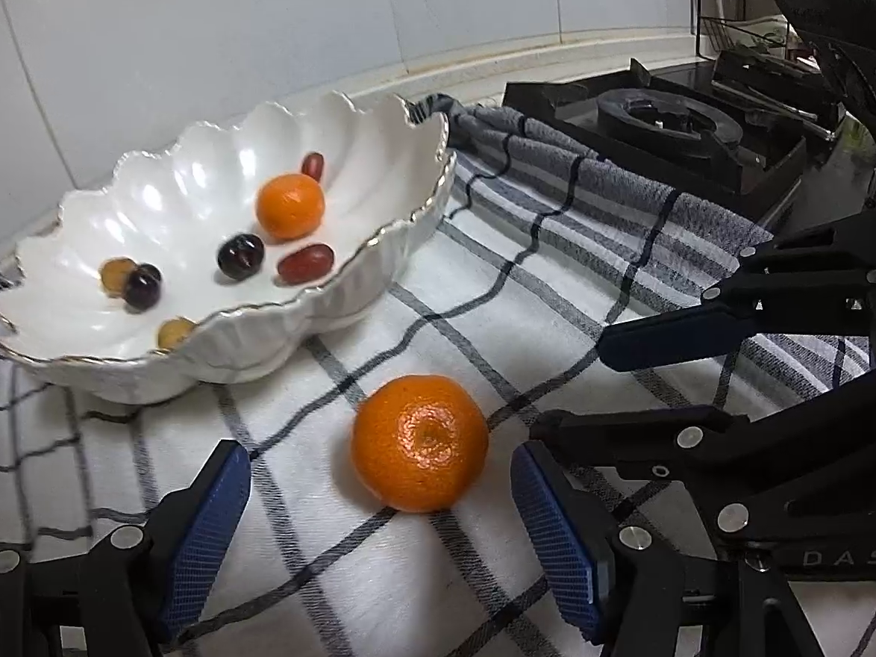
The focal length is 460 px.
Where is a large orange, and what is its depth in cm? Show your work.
Pixel: (420, 434)
Opposite edges: (370, 490), (467, 393)
Apparent size = sqrt((467 - 370)^2 + (490 - 393)^2) = 137 px
Real size ≈ 4.5 cm
Depth = focal length * real size / apparent size = 460 * 4.5 / 137 = 15.1 cm
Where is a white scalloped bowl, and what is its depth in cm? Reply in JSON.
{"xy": [167, 209], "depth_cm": 31.8}
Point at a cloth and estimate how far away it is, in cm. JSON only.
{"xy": [366, 647], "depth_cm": 12.0}
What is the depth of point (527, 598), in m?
0.123
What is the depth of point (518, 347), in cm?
19.9
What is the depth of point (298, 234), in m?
0.276
